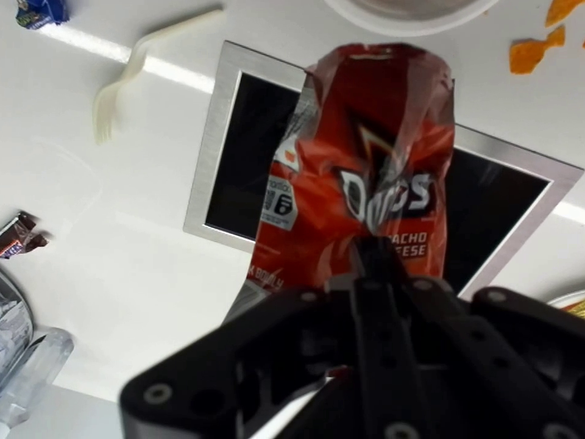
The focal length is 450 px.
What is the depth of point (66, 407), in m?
0.619
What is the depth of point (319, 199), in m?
0.165
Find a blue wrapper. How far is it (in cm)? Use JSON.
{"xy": [31, 20], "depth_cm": 31.9}
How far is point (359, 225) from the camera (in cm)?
16.1
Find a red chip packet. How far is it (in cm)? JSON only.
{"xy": [364, 153], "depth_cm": 15.5}
